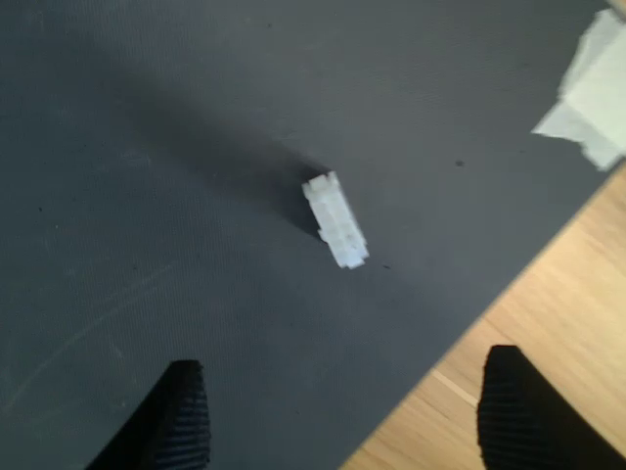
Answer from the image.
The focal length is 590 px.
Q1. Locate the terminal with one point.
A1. (336, 220)

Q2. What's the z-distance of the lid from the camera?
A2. No lid in view, so I can't say.

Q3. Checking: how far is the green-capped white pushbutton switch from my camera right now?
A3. This photo doesn't show any green-capped white pushbutton switch.

